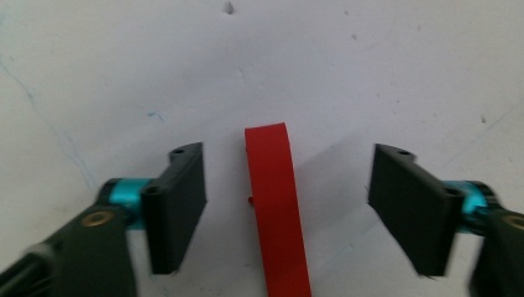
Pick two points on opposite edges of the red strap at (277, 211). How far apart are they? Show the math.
Real size: about 1.5 cm
Edge pixels: (256, 215), (297, 209)
Apparent size = sqrt((297 - 256)^2 + (215 - 209)^2) = 41 px
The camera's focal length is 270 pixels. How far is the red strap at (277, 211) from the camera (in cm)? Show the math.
Depth = focal length * real size / apparent size = 270 * 1.5 / 41 = 9.9 cm
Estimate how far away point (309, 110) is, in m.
0.117
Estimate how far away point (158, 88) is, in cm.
11.6
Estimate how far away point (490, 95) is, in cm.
12.2
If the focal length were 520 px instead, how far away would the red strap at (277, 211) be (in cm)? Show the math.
Depth = focal length * real size / apparent size = 520 * 1.5 / 41 = 19.0 cm
